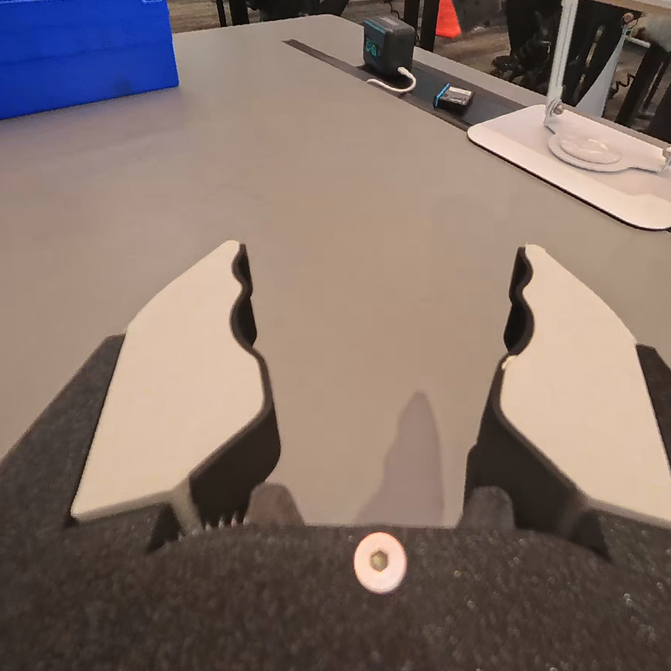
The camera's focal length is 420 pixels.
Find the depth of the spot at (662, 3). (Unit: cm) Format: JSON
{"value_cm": 24.6}
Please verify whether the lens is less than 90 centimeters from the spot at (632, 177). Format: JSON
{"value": true}
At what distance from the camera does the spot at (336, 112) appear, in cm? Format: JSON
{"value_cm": 46.0}
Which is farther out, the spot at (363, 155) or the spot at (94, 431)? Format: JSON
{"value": "spot at (363, 155)"}
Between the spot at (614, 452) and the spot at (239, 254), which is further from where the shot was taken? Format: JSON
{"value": "spot at (239, 254)"}
